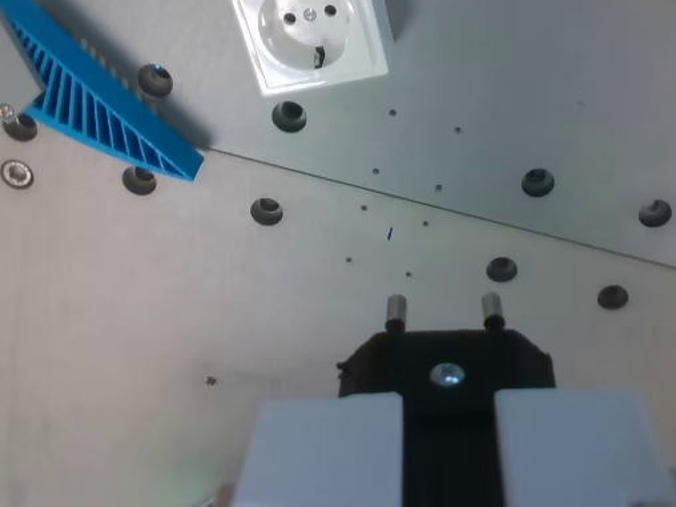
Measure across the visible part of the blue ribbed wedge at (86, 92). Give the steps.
Real size ~ 3.8 cm
Endpoints: (54, 129), (107, 70)
Size in pixels = sqrt((107 - 54)**2 + (129 - 70)**2) = 79 px
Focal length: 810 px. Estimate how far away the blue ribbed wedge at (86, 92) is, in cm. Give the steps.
Depth = focal length * real size / size in pixels = 810 * 3.8 / 79 = 39.0 cm
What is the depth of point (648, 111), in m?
0.428
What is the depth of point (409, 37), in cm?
40.8
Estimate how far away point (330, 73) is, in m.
0.365
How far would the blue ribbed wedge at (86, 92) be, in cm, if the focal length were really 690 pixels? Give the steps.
Depth = focal length * real size / size in pixels = 690 * 3.8 / 79 = 33.2 cm
